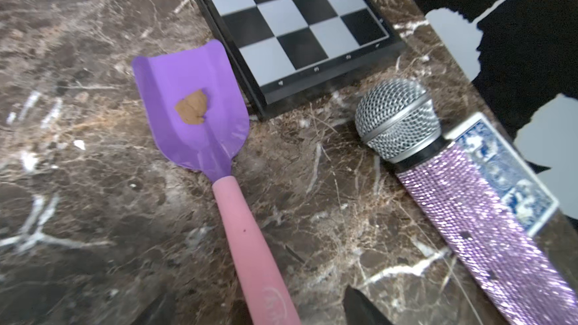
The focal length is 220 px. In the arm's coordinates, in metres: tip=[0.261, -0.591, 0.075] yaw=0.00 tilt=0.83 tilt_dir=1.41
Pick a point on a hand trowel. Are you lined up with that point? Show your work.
Hand trowel: pixel (253, 255)
Where the gripper would land if it went straight down: (247, 290)
Offset right in the picture ≈ 0.003 m
Offset up in the picture ≈ 0.017 m
Picture right, in the arm's axes = (cos(yaw), sin(yaw)) = (cos(0.00), sin(0.00)) = (1.000, 0.000)
Picture up, in the arm's axes = (-sin(yaw), cos(yaw)) = (0.000, 1.000)
Move = offset right * picture right + offset up * picture up = 0.003 * (1.000, 0.000) + 0.017 * (0.000, 1.000) = (0.003, 0.017) m
New position = tip + move = (0.261, -0.591) + (0.003, 0.017) = (0.264, -0.574) m
Distance to move = sqrt(0.003^2 + 0.017^2) = 0.017 m
Lined up (within 0.02 m)? 0.017 < 0.02, so yes
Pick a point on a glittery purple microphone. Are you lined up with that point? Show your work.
Glittery purple microphone: pixel (481, 221)
Where the gripper would land if it went straight down: (247, 290)
Offset right in the picture ≈ 0.147 m
Offset up in the picture ≈ 0.036 m
Picture right, in the arm's axes = (cos(yaw), sin(yaw)) = (cos(0.00), sin(0.00)) = (1.000, 0.000)
Picture up, in the arm's axes = (-sin(yaw), cos(yaw)) = (0.000, 1.000)
Move = offset right * picture right + offset up * picture up = 0.147 * (1.000, 0.000) + 0.036 * (0.000, 1.000) = (0.147, 0.036) m
New position = tip + move = (0.261, -0.591) + (0.147, 0.036) = (0.408, -0.555) m
Distance to move = sqrt(0.147^2 + 0.036^2) = 0.151 m
Lined up (within 0.02 m)? 0.151 >= 0.02, so no
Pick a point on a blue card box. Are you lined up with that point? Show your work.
Blue card box: pixel (512, 183)
Where the gripper would land if it went straight down: (247, 290)
Offset right in the picture ≈ 0.212 m
Offset up in the picture ≈ 0.068 m
Picture right, in the arm's axes = (cos(yaw), sin(yaw)) = (cos(0.00), sin(0.00)) = (1.000, 0.000)
Picture up, in the arm's axes = (-sin(yaw), cos(yaw)) = (0.000, 1.000)
Move = offset right * picture right + offset up * picture up = 0.212 * (1.000, 0.000) + 0.068 * (0.000, 1.000) = (0.212, 0.068) m
New position = tip + move = (0.261, -0.591) + (0.212, 0.068) = (0.473, -0.523) m
Distance to move = sqrt(0.212^2 + 0.068^2) = 0.223 m
Lined up (within 0.02 m)? 0.223 >= 0.02, so no
